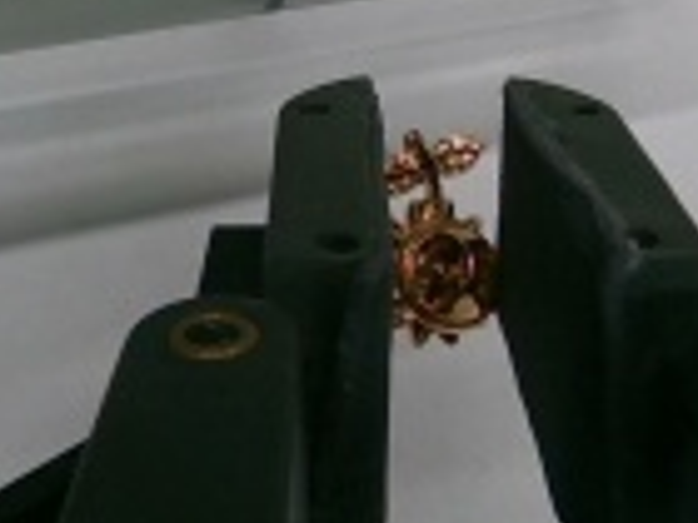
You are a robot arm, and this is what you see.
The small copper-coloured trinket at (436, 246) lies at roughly 10 centimetres from the camera.
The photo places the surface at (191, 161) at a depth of 14 centimetres.
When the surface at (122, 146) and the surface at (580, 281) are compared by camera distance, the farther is the surface at (122, 146).
